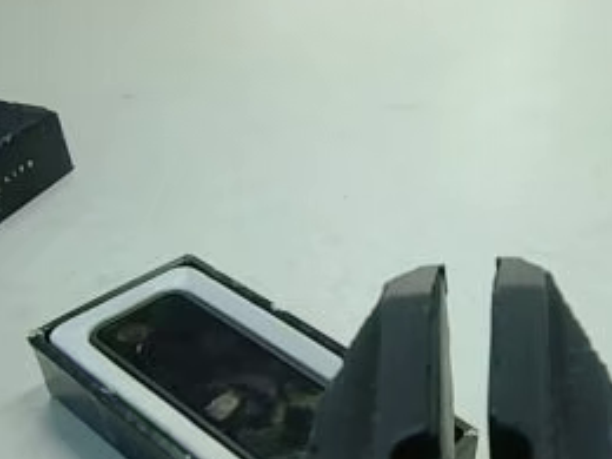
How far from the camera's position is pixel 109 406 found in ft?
0.575

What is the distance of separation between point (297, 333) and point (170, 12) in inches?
13.78

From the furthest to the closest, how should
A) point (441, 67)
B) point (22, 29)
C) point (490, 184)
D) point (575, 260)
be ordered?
point (22, 29) → point (441, 67) → point (490, 184) → point (575, 260)

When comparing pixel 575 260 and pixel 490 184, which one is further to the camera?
pixel 490 184

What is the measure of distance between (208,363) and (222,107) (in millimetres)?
208

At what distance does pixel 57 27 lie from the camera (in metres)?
0.471

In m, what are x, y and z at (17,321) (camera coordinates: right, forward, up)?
(-0.086, 0.236, -0.029)

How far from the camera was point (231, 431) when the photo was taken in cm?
16.3

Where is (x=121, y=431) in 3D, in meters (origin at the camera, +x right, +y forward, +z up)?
(-0.044, 0.177, -0.049)

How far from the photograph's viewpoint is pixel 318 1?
510mm

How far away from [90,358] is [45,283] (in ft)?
0.243

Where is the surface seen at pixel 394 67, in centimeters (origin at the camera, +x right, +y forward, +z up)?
(5.1, 41.0, 9.2)

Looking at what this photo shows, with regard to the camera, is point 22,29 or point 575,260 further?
point 22,29

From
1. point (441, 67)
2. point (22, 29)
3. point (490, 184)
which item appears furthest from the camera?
point (22, 29)

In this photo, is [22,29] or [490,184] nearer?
[490,184]

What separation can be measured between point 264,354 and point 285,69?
0.254m

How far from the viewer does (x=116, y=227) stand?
11.01 inches

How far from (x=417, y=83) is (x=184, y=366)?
25.2 centimetres

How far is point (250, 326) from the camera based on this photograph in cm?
19.4

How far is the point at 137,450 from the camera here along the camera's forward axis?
17.5 cm

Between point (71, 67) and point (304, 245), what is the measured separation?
0.700ft

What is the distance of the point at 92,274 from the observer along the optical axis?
256mm

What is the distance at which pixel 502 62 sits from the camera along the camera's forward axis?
0.412 metres
